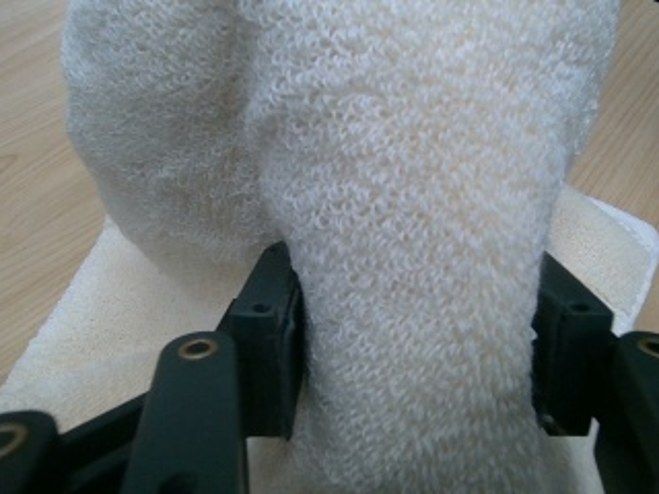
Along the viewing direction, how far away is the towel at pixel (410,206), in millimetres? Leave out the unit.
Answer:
71
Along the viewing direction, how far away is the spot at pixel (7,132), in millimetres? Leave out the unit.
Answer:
236
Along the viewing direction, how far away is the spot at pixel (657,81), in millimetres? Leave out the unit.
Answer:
268
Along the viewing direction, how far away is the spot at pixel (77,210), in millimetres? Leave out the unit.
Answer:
213
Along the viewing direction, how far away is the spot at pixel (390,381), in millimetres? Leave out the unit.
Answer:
74
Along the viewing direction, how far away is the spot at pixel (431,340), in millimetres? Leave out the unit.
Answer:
72
